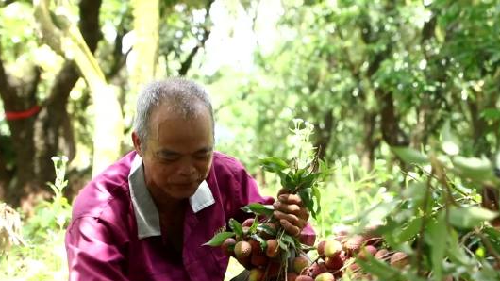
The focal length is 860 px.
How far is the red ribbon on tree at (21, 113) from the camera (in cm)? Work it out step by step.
Edge pixels: (5, 116), (40, 109)
Actual size ≈ 37.2 cm
Size in pixels = sqrt((40 - 5)^2 + (116 - 109)^2) = 36 px
Distance = focal length * actual size / size in pixels = 860 * 37.2 / 36 = 888.7 cm
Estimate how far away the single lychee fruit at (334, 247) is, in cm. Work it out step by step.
Edge pixels: (323, 248), (342, 248)
Actual size ≈ 5.0 cm
Size in pixels = 342 - 323 = 19 px
Distance = focal length * actual size / size in pixels = 860 * 5.0 / 19 = 226.3 cm
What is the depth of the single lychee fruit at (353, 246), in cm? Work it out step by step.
Edge pixels: (343, 243), (363, 243)
Actual size ≈ 5.2 cm
Size in pixels = 363 - 343 = 20 px
Distance = focal length * actual size / size in pixels = 860 * 5.2 / 20 = 223.6 cm
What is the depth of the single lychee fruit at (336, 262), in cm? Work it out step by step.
Edge pixels: (324, 260), (345, 260)
Actual size ≈ 5.3 cm
Size in pixels = 345 - 324 = 21 px
Distance = focal length * actual size / size in pixels = 860 * 5.3 / 21 = 217.0 cm
